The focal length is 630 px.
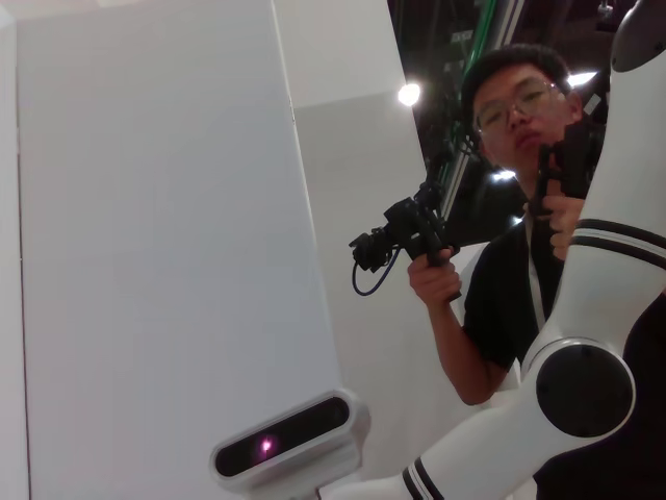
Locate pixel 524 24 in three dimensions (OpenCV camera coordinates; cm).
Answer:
(138.8, -159.7, 447.2)

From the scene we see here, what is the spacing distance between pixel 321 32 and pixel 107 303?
5.292 feet

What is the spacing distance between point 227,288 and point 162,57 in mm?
370

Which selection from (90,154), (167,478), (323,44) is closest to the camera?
(167,478)

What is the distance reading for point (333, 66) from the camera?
2165 mm

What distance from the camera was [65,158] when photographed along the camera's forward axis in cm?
89.4

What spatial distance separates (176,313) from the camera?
0.822 metres

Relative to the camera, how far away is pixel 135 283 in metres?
0.836

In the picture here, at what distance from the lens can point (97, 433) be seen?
77.7 cm

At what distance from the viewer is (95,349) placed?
809mm

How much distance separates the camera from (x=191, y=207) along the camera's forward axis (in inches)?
34.18

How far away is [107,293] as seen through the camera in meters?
0.832

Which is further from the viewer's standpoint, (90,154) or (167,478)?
(90,154)

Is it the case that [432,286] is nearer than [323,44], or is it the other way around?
[432,286]

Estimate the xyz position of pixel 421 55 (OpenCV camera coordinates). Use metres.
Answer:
(0.744, -1.534, 4.955)

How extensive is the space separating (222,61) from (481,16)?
3.197 meters

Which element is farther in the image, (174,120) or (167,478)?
(174,120)

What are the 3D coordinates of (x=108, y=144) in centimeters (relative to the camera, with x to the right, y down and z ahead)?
(-30.7, -15.3, 90.1)

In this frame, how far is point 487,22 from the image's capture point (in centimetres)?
372.1

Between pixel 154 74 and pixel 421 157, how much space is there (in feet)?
4.159

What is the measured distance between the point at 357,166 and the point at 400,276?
0.405 m

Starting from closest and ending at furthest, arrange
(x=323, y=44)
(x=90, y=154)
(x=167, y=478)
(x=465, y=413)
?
(x=167, y=478)
(x=90, y=154)
(x=465, y=413)
(x=323, y=44)

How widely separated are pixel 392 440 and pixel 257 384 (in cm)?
109.5
